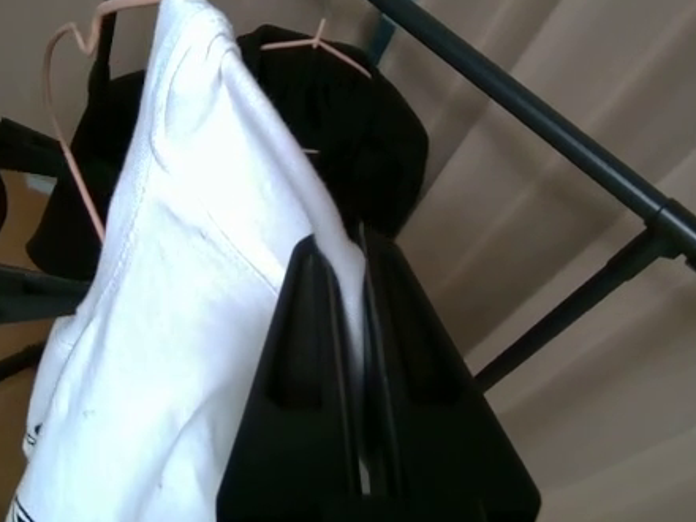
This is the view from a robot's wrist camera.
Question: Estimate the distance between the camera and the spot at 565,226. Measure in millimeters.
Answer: Close to 672 mm.

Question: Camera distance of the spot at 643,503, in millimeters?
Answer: The camera is 777 mm from the spot at 643,503.

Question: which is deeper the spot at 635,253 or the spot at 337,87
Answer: The spot at 337,87 is further.

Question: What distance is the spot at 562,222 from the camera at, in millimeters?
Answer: That's 672 mm.

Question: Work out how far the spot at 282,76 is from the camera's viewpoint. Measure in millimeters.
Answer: Roughly 618 mm.

